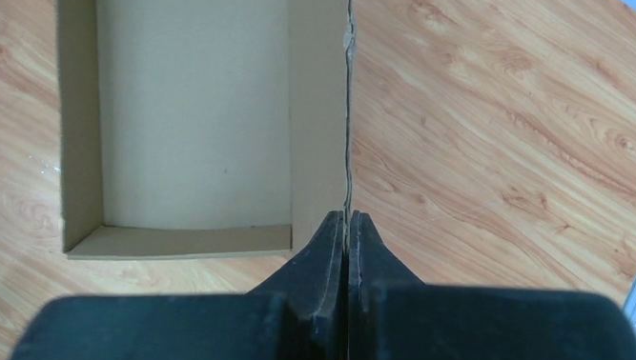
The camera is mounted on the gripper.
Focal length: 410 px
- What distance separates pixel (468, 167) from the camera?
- 0.43 m.
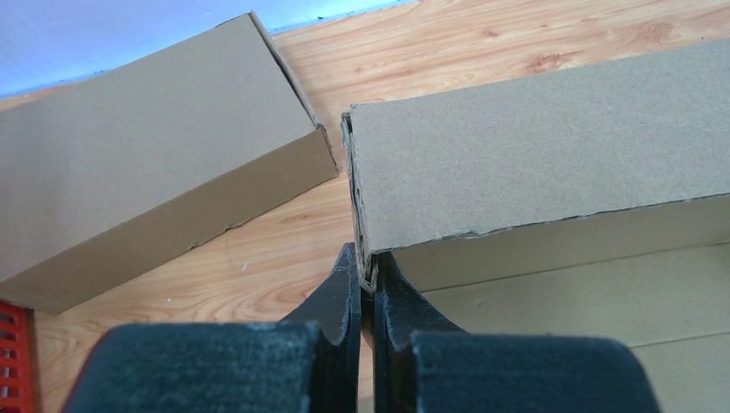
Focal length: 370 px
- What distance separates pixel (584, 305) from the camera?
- 0.26 m.
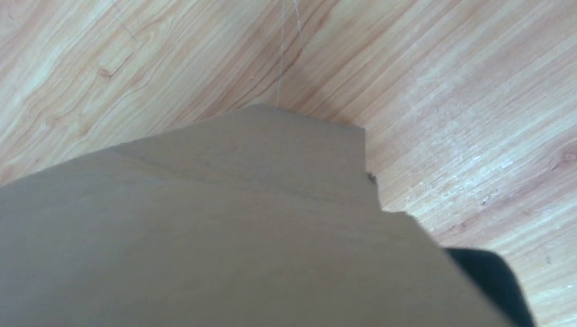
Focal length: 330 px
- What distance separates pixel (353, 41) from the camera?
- 0.15 m.
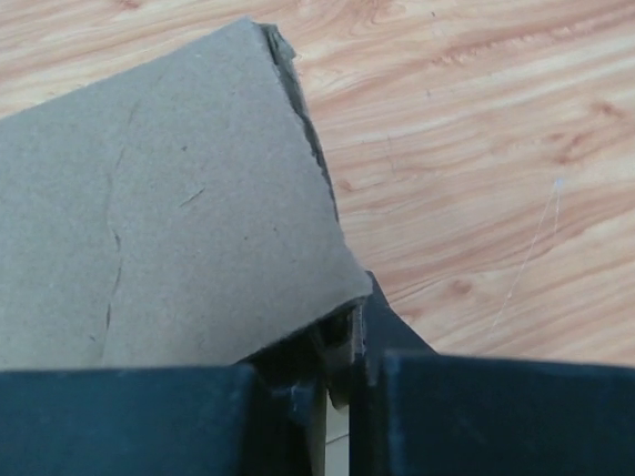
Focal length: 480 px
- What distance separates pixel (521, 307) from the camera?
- 0.24 m.
